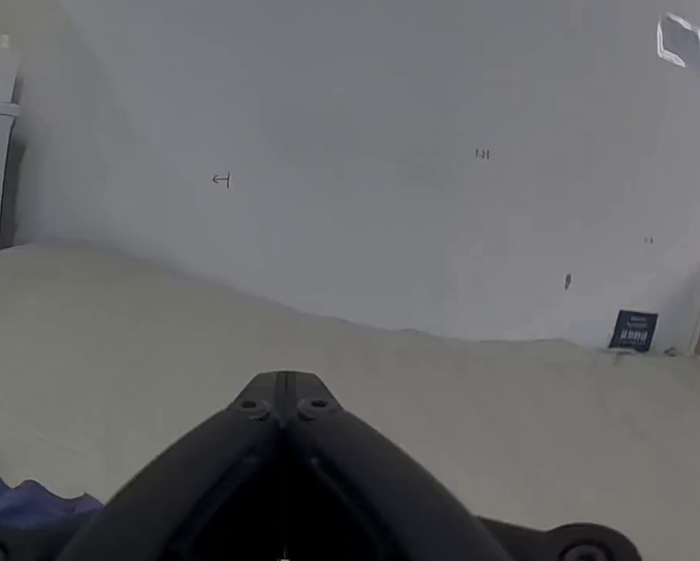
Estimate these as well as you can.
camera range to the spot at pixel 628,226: 1.150 m
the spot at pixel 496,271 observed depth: 1.148 m
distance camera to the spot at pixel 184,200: 1.055 m
